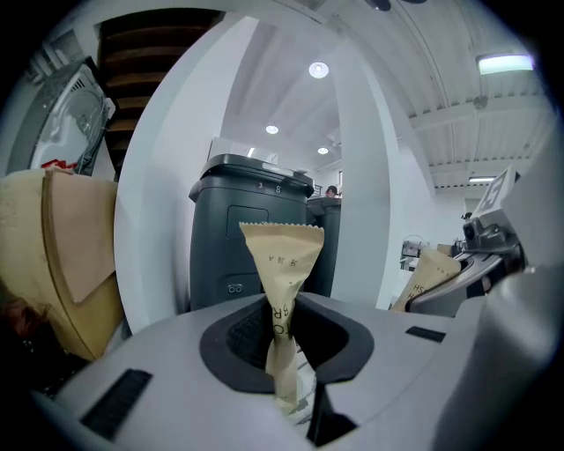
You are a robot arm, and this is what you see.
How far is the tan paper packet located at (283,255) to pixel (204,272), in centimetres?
Roughly 47.4 cm

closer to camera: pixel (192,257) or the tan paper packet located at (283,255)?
The tan paper packet located at (283,255)

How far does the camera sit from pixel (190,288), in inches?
Roughly 17.9 in

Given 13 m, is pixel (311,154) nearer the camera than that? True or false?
True

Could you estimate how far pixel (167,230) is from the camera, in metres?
Roughly 0.477 m

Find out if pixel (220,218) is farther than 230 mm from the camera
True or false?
True

